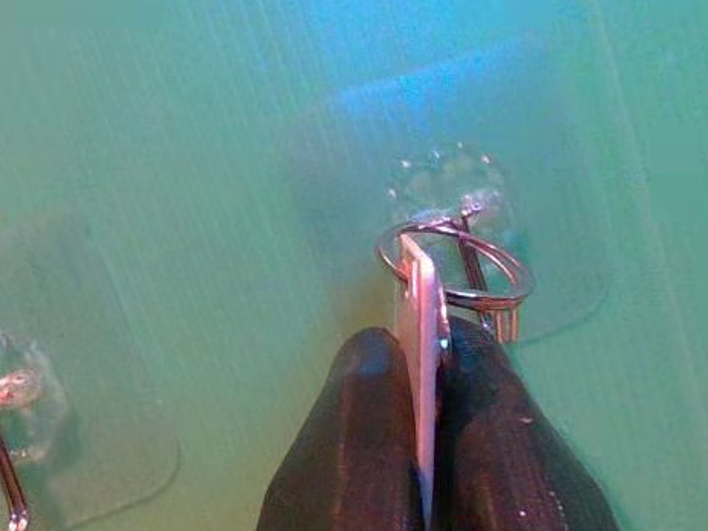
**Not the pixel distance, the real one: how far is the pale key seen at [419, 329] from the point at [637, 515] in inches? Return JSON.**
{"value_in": 3.1}

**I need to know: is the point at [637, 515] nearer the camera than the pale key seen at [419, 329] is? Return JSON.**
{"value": false}

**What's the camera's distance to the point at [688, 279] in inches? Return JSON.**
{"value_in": 4.9}

